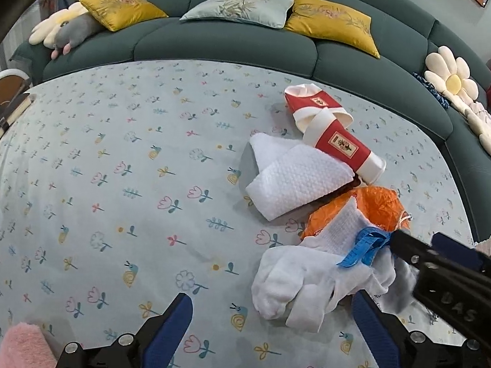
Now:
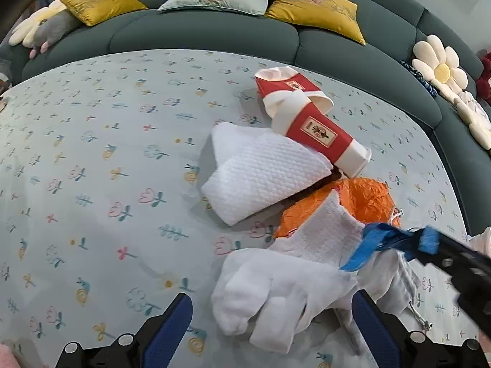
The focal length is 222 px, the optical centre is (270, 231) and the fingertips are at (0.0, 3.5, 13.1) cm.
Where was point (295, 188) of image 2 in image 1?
[324, 191]
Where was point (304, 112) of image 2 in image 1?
[331, 128]
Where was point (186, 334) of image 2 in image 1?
[228, 312]
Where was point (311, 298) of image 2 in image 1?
[338, 284]
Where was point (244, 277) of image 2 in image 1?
[282, 268]
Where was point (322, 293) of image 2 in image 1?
[346, 279]
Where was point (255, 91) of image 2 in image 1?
[283, 105]
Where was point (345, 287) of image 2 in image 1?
[364, 275]
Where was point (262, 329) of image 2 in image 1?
[298, 310]
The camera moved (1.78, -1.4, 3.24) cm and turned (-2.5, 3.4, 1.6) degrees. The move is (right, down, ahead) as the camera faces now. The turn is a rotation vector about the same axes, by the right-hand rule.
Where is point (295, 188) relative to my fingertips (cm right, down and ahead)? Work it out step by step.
Match in image 1: (324, 191)
Lens distortion: too large to triangulate
Estimated depth ≈ 16.6 cm
Right of the camera = (x - centre x) · depth / focal length = (295 - 270) · 16.6 / 222 = 1.9 cm
Down from the camera = (y - centre y) · depth / focal length = (188 - 231) · 16.6 / 222 = -3.2 cm
Offset = (right, down, depth) - fingertips = (1.9, -3.2, 16.6) - (0.0, 3.5, 13.1) = (1.9, -6.7, 3.5) cm
Between the fingers? no
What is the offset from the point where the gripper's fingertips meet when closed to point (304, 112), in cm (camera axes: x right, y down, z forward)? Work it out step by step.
Match in image 1: (331, 128)
Lens distortion: too large to triangulate
Estimated depth ≈ 16.1 cm
Right of the camera ≈ 2.8 cm
Down from the camera ≈ -9.7 cm
Offset = (right, down, depth) - fingertips = (2.8, -9.7, 16.1) - (0.0, 3.5, 13.1) = (2.8, -13.2, 3.0) cm
Between the fingers? no
